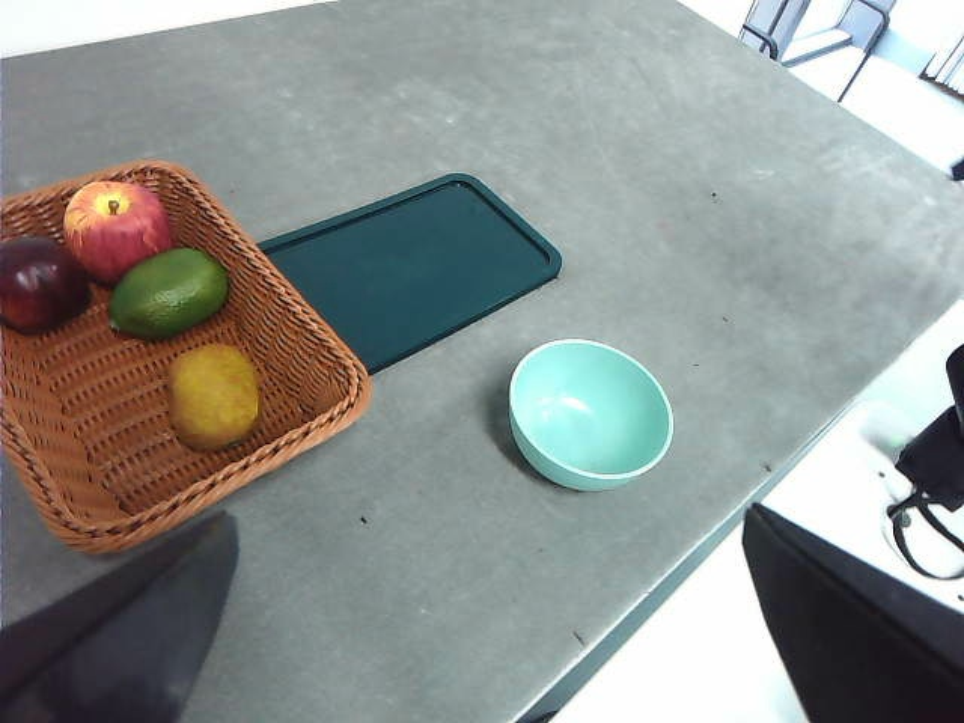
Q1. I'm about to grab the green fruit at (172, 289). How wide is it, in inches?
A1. 2 in

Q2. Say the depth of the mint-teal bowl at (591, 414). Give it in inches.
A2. 21 in

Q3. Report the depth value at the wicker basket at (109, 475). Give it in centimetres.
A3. 43 cm

